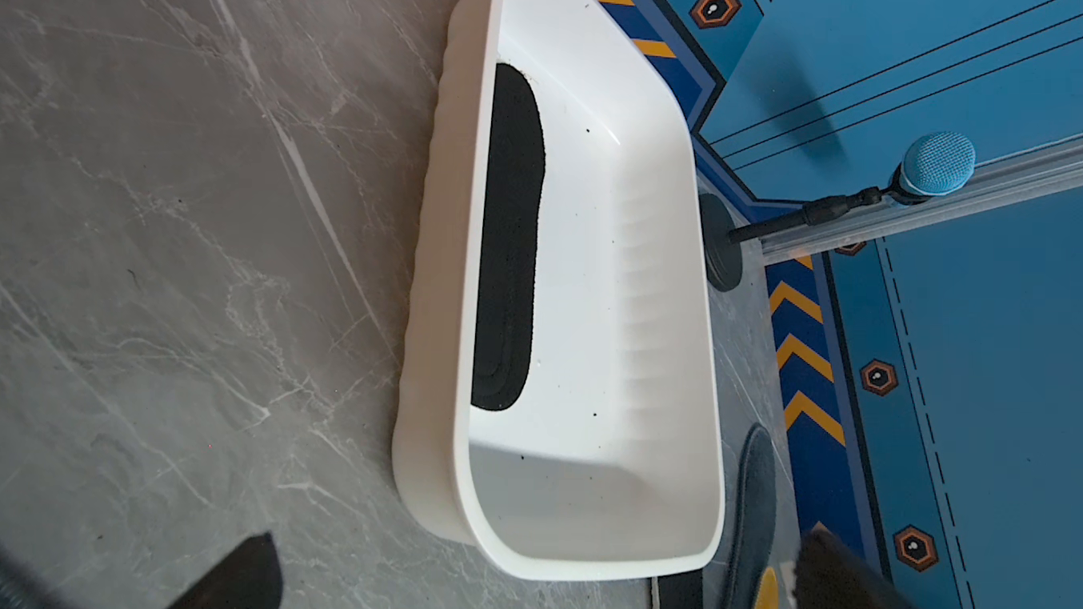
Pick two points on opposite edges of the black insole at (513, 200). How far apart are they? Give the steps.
Actual size ~ 23.2 cm
Edges: (497, 409), (523, 75)
Apparent size = sqrt((523 - 497)**2 + (409 - 75)**2) = 335 px
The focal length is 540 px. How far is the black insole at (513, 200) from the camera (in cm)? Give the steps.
Depth = focal length * actual size / apparent size = 540 * 23.2 / 335 = 37.4 cm
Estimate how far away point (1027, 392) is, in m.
0.631
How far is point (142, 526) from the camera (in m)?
0.187
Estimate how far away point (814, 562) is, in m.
0.092
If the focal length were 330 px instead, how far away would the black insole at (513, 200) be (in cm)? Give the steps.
Depth = focal length * actual size / apparent size = 330 * 23.2 / 335 = 22.9 cm
